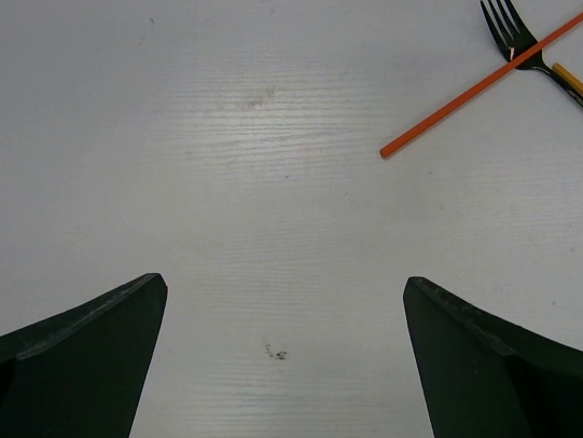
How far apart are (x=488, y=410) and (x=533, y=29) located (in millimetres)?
301

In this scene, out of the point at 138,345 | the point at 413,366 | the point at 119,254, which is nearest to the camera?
the point at 138,345

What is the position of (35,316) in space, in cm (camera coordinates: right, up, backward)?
(-19.8, -7.5, -32.3)

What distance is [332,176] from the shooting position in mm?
304

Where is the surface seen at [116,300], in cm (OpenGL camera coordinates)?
(-4.8, -2.2, -11.5)

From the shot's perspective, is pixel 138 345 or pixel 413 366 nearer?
pixel 138 345

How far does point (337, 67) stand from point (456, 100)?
0.285 ft

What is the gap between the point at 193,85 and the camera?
0.32 metres

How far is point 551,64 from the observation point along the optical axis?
0.956 feet

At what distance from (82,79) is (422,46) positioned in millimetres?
256

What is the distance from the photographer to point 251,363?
0.998ft

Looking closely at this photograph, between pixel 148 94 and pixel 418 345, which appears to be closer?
pixel 418 345

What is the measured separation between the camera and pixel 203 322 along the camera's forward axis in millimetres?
309

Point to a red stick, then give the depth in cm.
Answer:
(496, 77), 29.2 cm

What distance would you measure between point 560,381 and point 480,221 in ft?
0.82

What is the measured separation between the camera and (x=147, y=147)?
319 mm

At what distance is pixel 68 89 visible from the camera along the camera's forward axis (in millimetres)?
328

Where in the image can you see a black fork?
[519,46]

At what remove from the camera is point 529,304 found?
11.25 inches
